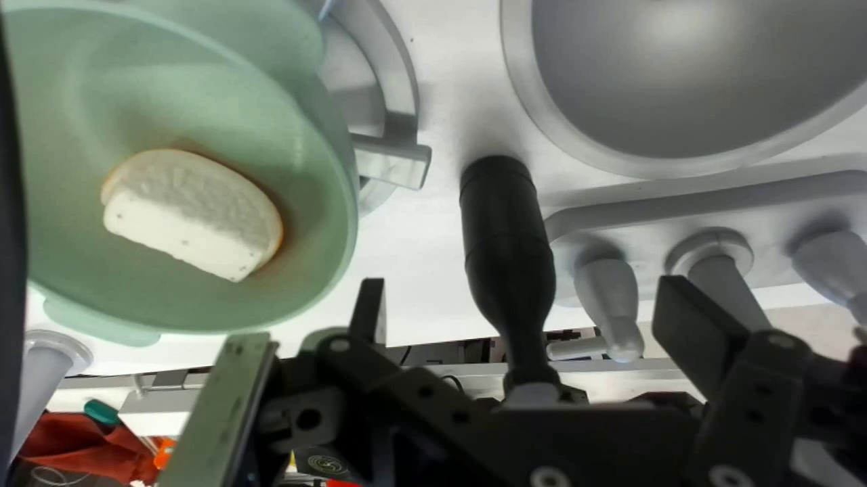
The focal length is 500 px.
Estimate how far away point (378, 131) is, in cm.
20.1
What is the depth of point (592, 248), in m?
0.23
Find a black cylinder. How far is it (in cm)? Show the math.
Location: (506, 249)
Edge pixels: (467, 275), (553, 268)
Size in the image = √((553 − 467)² + (275 − 268)²) = 86 px
Real size ≈ 3.2 cm
Depth = focal length × real size / size in the image = 500 × 3.2 / 86 = 18.6 cm
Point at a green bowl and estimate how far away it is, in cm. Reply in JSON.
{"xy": [145, 75], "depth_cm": 16.6}
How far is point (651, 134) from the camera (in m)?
0.21
